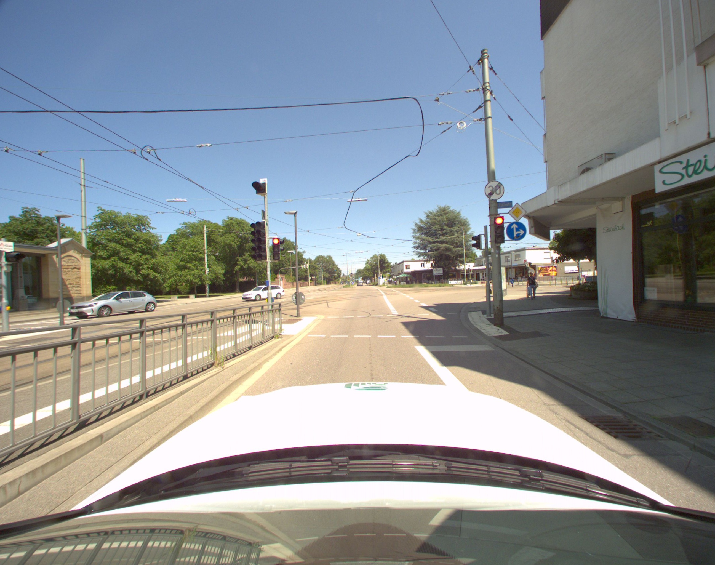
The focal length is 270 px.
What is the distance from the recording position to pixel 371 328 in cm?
869

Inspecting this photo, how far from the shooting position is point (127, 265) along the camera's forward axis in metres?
24.3

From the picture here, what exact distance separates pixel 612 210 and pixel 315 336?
8.97m

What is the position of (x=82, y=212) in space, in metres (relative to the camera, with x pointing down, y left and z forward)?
(-5.60, 23.28, 22.25)

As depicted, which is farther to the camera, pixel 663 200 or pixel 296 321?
pixel 296 321

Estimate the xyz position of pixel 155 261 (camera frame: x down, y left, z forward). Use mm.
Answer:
(-1932, 20711, 26840)

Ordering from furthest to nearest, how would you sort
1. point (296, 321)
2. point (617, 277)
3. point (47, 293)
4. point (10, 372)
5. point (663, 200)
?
point (47, 293) > point (296, 321) > point (617, 277) > point (663, 200) > point (10, 372)

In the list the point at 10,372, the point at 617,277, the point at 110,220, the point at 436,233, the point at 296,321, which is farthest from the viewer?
the point at 436,233

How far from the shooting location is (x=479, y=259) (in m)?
77.4

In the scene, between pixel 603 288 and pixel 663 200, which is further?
pixel 603 288

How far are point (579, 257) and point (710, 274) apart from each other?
9636 mm

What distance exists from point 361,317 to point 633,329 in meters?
8.06

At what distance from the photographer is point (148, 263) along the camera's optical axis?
28077 mm

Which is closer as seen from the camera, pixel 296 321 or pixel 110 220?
pixel 296 321

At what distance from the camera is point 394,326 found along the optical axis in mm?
9153

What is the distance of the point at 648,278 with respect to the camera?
7.00 m

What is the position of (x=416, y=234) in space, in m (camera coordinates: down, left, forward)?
(-11.26, -13.33, 65.73)

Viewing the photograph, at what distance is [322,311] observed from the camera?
47.4 feet

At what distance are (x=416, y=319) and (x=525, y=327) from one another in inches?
145

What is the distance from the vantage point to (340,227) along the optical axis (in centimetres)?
2019

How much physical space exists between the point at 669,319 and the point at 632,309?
2.57 feet

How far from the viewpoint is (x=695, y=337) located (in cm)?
525

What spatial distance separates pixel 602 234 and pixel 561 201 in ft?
6.28
